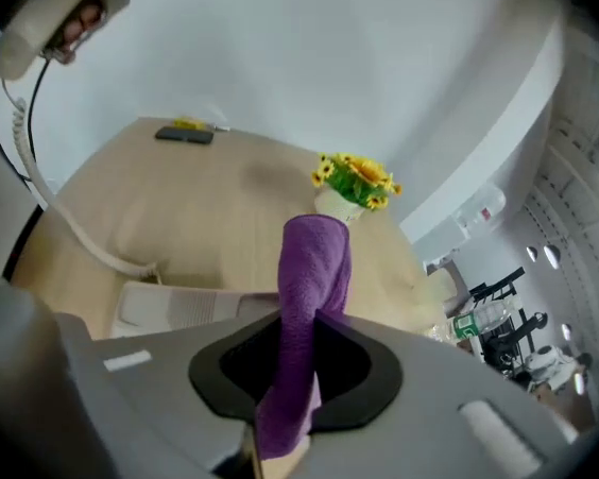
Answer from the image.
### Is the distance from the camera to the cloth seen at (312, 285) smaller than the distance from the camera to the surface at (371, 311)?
yes

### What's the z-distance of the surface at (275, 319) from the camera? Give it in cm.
9.0

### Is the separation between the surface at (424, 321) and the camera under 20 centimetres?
no

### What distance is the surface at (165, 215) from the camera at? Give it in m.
0.228

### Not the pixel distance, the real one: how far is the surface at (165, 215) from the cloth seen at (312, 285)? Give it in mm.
279

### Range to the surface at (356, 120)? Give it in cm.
57.9

